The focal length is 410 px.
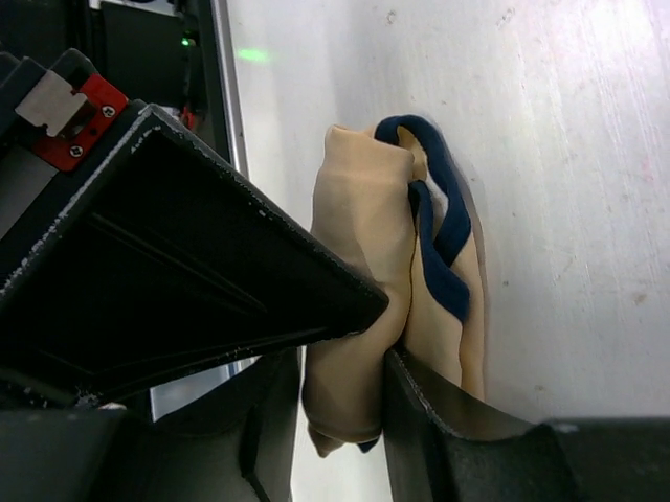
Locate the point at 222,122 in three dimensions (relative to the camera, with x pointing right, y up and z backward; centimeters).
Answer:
(-8.1, 9.1, -27.6)

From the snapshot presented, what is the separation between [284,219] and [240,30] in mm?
206

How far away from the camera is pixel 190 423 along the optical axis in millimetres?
66

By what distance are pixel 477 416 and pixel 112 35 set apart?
295mm

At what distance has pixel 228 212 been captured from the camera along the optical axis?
91mm

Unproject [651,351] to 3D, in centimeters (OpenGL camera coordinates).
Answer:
(5.9, -1.8, -7.8)

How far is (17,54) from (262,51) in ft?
0.425

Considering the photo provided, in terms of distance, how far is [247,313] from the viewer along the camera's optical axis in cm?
10.3

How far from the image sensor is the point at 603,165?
3.24 inches

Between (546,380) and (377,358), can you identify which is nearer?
(546,380)

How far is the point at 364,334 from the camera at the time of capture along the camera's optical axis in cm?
11.8

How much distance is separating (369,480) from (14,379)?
0.134 metres

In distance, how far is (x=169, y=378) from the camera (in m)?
0.096

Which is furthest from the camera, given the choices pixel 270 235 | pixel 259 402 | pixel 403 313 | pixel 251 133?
pixel 251 133

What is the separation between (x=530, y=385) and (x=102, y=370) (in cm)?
10.2

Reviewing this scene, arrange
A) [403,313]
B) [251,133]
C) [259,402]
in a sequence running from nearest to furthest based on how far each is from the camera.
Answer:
[259,402] < [403,313] < [251,133]

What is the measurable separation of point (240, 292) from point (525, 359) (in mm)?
72

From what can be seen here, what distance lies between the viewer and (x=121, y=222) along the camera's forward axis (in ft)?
0.268

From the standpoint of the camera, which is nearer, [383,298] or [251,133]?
[383,298]

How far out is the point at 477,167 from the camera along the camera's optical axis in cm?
10.9

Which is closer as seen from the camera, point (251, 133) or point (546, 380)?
point (546, 380)

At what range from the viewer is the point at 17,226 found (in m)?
0.079

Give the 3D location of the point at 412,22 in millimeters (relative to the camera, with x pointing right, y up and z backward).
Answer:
(21, 72, -124)
